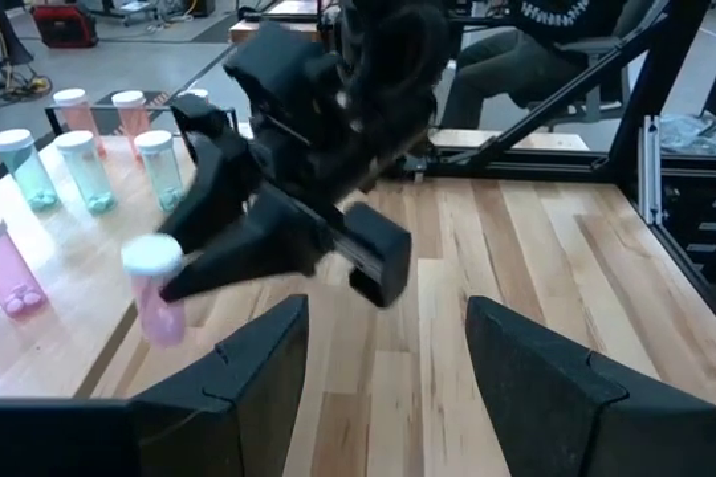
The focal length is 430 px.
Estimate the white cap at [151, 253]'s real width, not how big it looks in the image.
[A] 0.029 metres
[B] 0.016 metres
A
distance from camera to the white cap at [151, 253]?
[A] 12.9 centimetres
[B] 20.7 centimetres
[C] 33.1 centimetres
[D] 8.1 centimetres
B
